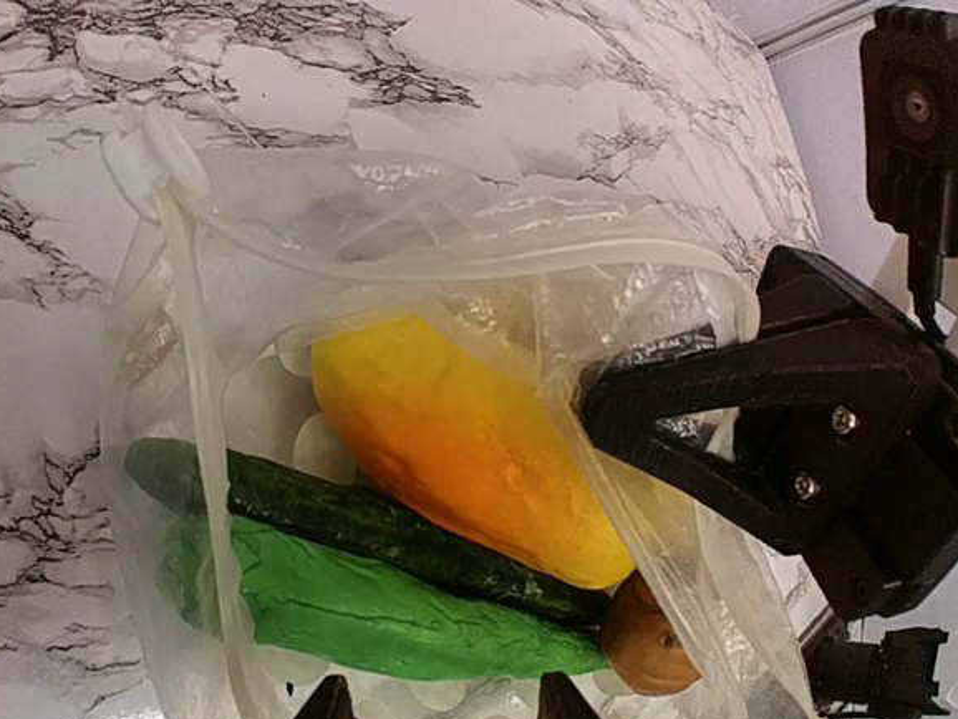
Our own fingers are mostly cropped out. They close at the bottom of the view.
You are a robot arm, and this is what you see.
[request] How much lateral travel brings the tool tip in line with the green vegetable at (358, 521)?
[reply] Around 2.4 cm to the left.
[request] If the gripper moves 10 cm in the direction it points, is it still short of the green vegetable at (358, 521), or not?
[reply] no
